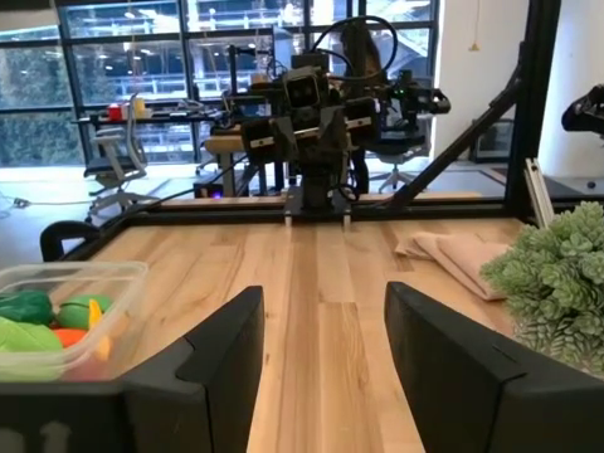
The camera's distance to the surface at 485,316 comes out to 45 cm.
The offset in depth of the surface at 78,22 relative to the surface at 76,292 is 389 cm.
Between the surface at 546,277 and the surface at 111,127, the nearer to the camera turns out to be the surface at 546,277.
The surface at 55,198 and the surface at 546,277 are 469 cm apart.
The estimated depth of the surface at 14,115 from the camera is 453 cm.
